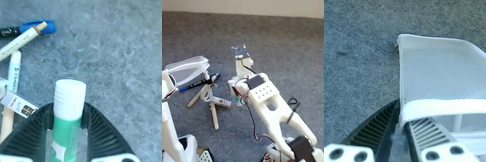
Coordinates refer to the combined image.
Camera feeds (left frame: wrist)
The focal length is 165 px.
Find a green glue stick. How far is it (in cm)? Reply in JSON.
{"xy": [68, 98], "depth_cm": 10.9}
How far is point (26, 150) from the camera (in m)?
0.082
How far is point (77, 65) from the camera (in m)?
0.194
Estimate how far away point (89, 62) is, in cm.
19.3
